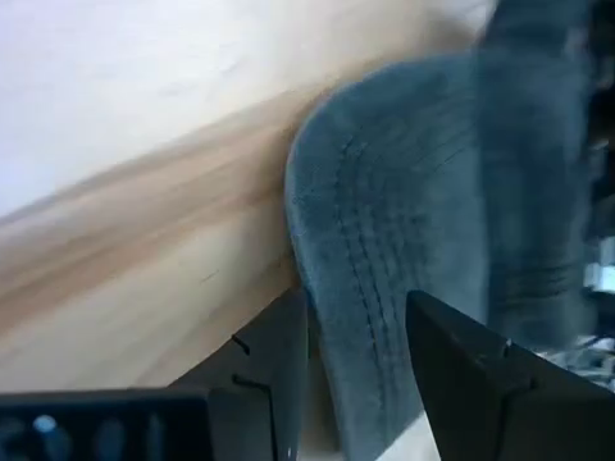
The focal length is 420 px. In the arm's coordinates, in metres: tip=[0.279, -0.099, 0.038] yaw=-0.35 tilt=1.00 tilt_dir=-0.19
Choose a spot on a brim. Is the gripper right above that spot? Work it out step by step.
Brim: pixel (352, 277)
Where the gripper would land: (233, 275)
Offset right in the image: about 0.025 m
Offset up in the image: about -0.002 m
Image right, in the arm's axes = (cos(yaw), sin(yaw)) = (cos(-0.35), sin(-0.35)) = (0.939, -0.343)
Image up, in the arm's axes = (-sin(yaw), cos(yaw)) = (0.343, 0.939)
Move = offset right * image right + offset up * image up = 0.025 * (0.939, -0.343) + (-0.002) * (0.343, 0.939) = (0.023, -0.010) m
Goal = tip + move = (0.279, -0.099) + (0.023, -0.010) = (0.302, -0.109) m
Length of the move = sqrt(0.023^2 + (-0.010)^2) = 0.025 m
Lined up (within 0.02 m)? 0.025 >= 0.02, so no
